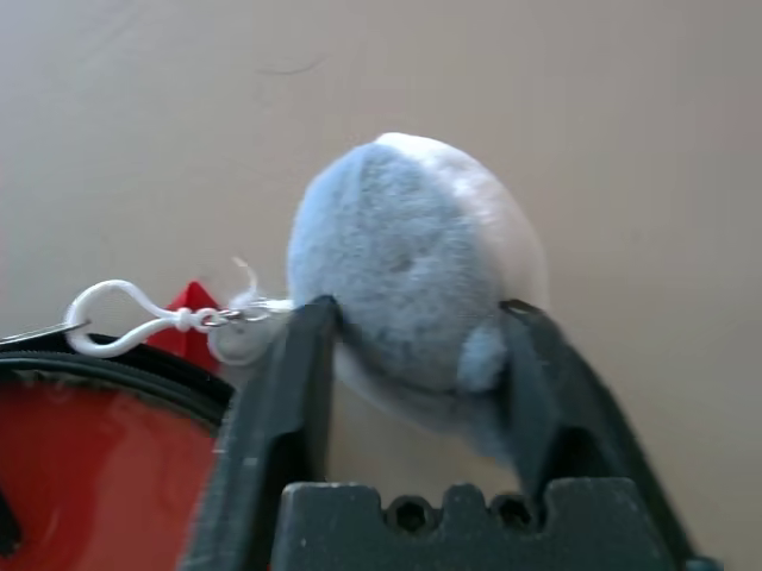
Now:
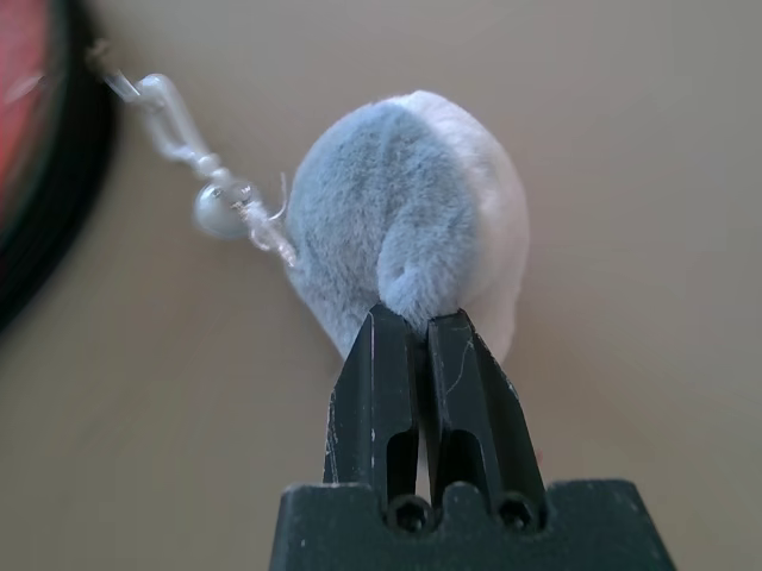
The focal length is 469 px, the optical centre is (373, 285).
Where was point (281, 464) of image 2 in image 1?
out of view
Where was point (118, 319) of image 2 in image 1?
out of view
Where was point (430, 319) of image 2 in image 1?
moved
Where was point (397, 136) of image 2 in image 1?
moved
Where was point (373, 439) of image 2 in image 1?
on the gripper
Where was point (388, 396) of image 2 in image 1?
on the gripper
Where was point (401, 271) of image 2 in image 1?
moved
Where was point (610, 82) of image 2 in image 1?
out of view
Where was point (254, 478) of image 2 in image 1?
out of view
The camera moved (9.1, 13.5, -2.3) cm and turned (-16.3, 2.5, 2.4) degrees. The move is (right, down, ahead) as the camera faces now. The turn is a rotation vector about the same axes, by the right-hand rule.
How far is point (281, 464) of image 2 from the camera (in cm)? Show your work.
Match in image 1: out of view, so can't triangulate
Estimated depth ≈ 17.9 cm
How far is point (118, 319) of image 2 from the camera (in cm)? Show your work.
Match in image 1: out of view, so can't triangulate
Estimated depth ≈ 18.1 cm
